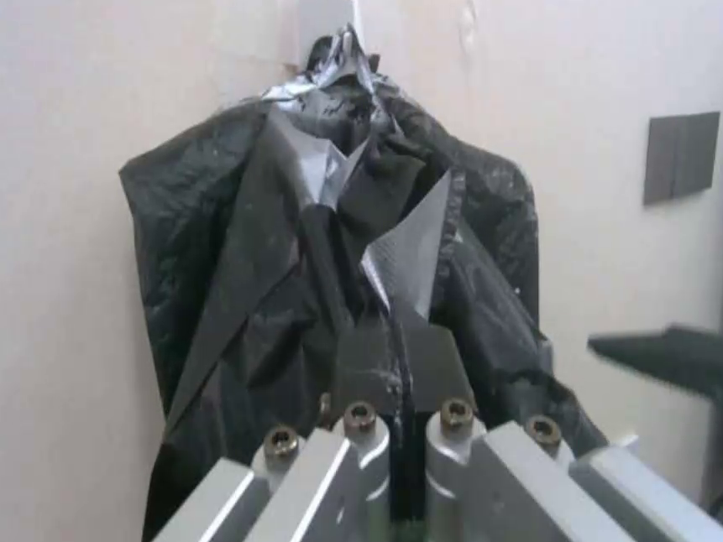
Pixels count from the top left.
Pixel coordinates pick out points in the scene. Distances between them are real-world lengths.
The Euclidean distance from the spot at (x=93, y=104) to the spot at (x=621, y=385) measures 69.1 cm.
In terms of distance to the camera, between the spot at (x=93, y=104) and the spot at (x=593, y=319) the larger belongs to the spot at (x=593, y=319).
From the viewpoint of this photo, the spot at (x=677, y=12) is 52.6 cm away.
The estimated depth of the spot at (x=384, y=25) from the camera is 34.0 cm.
Comparing the spot at (x=621, y=385) with the spot at (x=573, y=270), the object at greater depth is the spot at (x=621, y=385).
The camera sees the spot at (x=200, y=275) at a depth of 24.5 cm.
The spot at (x=573, y=270) lies at a distance from the spot at (x=593, y=319) of about 7.7 cm.
